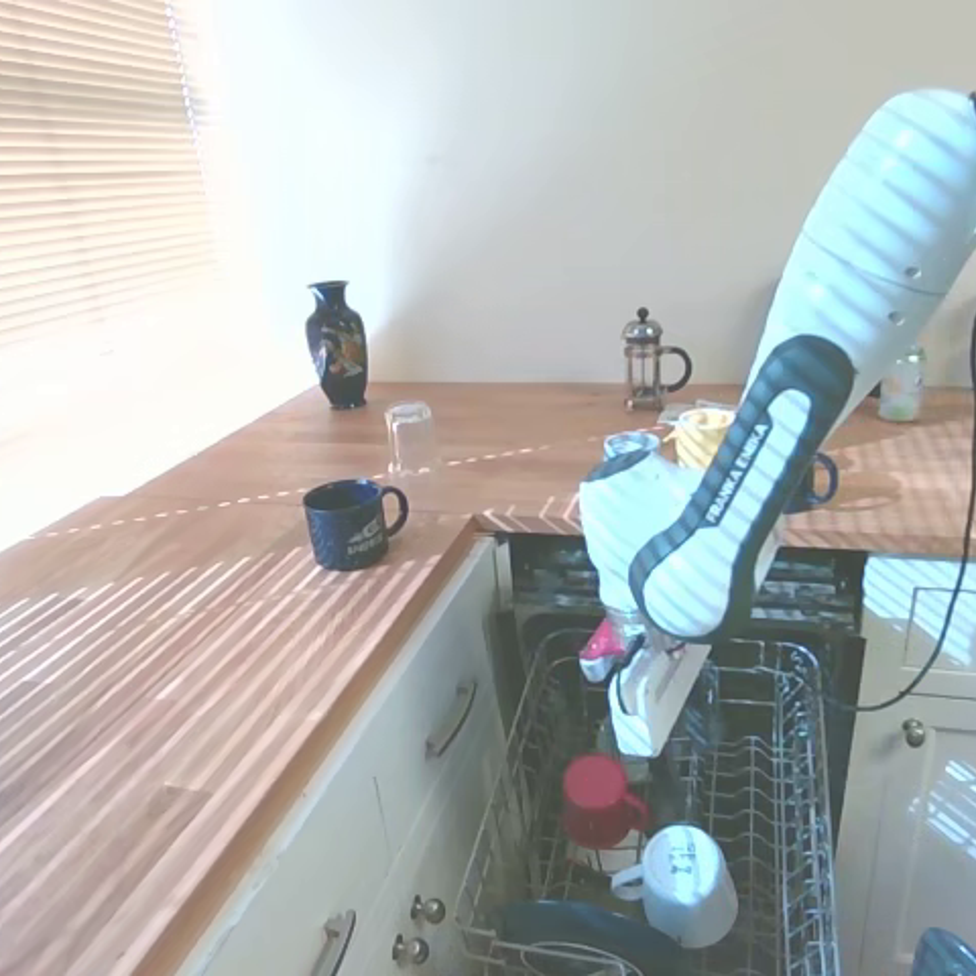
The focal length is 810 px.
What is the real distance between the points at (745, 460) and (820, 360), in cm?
8.4
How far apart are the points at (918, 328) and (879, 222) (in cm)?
8.7
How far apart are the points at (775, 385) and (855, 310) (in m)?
0.071
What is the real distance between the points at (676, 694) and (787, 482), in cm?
29.5
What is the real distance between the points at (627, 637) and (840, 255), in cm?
38.7
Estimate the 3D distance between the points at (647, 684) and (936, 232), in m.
0.427
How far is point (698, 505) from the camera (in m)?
0.599
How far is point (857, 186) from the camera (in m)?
0.525
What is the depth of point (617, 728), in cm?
73.6
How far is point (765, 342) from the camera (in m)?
0.578
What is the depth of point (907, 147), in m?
0.503
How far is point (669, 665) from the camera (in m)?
0.781
